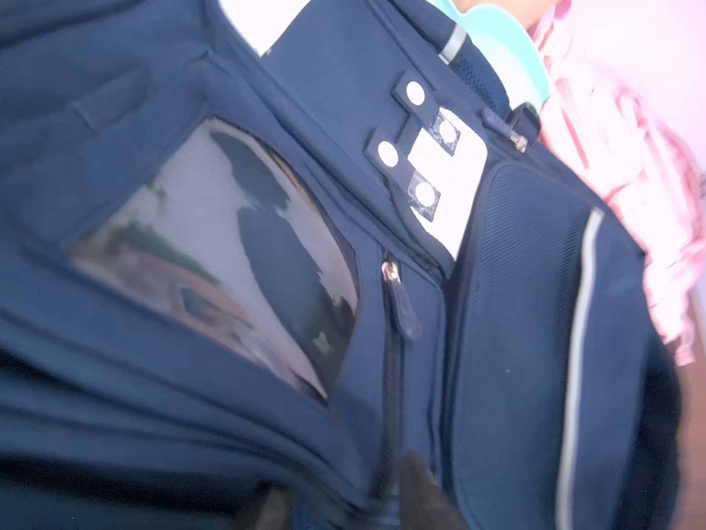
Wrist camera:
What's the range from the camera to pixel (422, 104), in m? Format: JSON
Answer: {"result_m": 0.187}
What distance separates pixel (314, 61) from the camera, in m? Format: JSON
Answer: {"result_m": 0.153}
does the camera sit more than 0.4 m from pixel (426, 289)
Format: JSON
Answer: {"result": false}
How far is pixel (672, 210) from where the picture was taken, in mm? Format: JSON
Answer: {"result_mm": 387}
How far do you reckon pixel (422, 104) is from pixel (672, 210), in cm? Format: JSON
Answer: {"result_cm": 40.8}
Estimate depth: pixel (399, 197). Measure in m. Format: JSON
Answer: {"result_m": 0.159}
